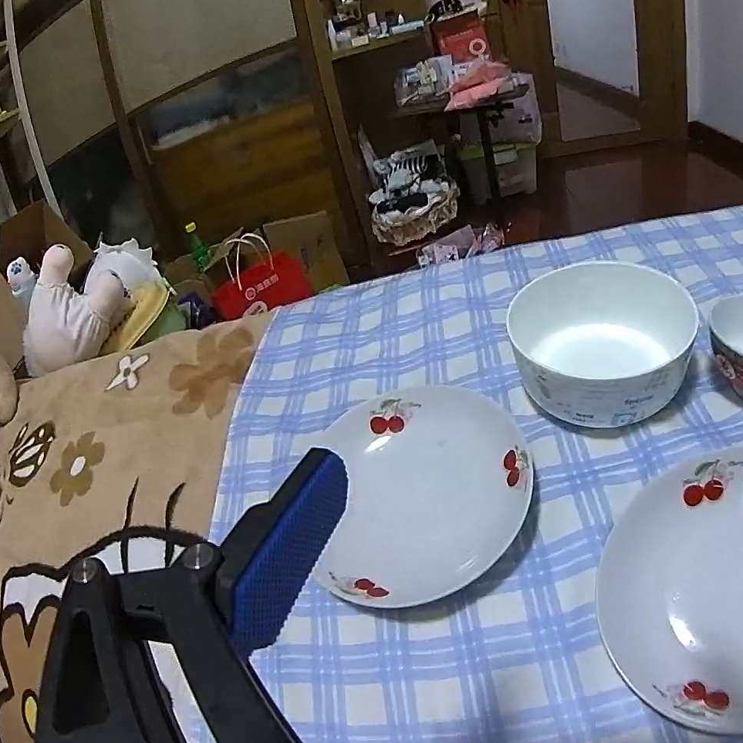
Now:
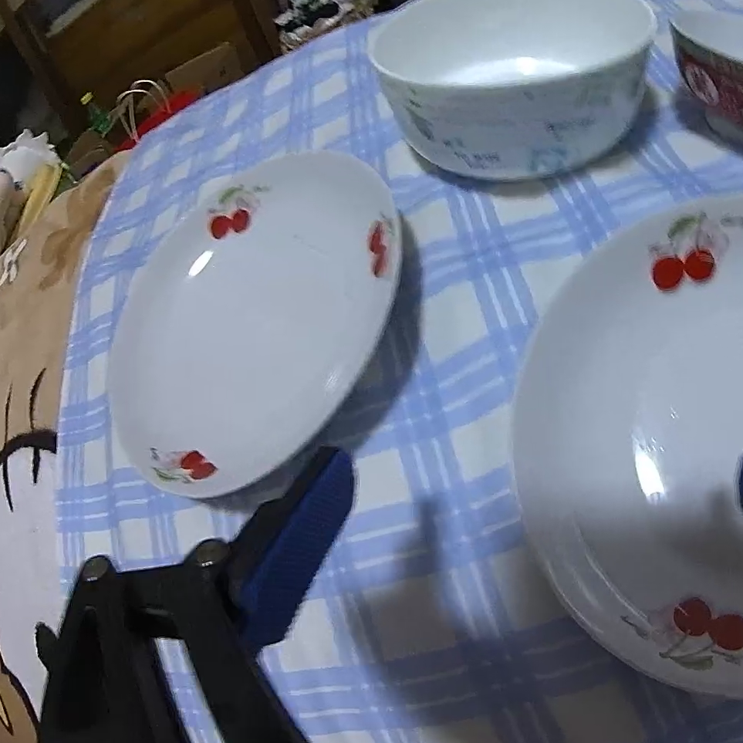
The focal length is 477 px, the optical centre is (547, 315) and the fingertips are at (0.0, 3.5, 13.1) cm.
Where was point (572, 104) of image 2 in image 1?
[643, 388]
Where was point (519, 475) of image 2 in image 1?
[600, 607]
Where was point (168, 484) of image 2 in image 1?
[350, 597]
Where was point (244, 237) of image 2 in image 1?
[400, 436]
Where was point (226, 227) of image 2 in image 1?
[384, 426]
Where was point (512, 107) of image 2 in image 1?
[604, 389]
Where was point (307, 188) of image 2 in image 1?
[452, 413]
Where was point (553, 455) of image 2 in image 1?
[619, 598]
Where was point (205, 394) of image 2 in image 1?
[374, 542]
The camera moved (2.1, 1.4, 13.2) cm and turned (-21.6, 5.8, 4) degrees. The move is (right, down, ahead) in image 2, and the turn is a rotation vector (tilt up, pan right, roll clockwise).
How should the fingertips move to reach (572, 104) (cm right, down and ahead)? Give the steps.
Same point in image 1: (643, 388)
Lens distortion: too large to triangulate
Depth by eye ≈ 18.8 cm
Right of the camera ≈ 1.1 cm
Down from the camera ≈ -9.0 cm
Offset = (right, down, depth) - fingertips = (1.1, -9.0, 18.8) - (0.0, 3.5, 13.1) = (1.1, -12.5, 5.7) cm
Between the fingers? no
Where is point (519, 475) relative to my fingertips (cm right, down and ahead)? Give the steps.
Same point in image 1: (600, 607)
Lens distortion: too large to triangulate
Depth by eye ≈ 14.3 cm
Right of the camera ≈ -0.9 cm
Down from the camera ≈ 5.0 cm
Offset = (right, down, depth) - fingertips = (-0.9, 5.0, 14.3) - (0.0, 3.5, 13.1) = (-0.9, 1.5, 1.2) cm
Between the fingers? no
